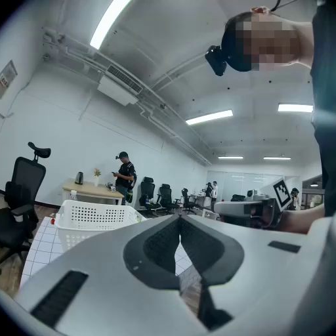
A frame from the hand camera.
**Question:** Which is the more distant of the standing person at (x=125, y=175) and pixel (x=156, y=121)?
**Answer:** pixel (x=156, y=121)

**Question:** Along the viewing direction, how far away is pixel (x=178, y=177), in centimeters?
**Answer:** 436.8 centimeters

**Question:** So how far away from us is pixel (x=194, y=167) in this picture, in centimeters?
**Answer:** 541.8 centimeters

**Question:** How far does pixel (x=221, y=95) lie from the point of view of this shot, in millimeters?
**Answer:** 2185 millimeters

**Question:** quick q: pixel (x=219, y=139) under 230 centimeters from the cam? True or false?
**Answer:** false

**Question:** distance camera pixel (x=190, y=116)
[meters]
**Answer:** 3.445 meters

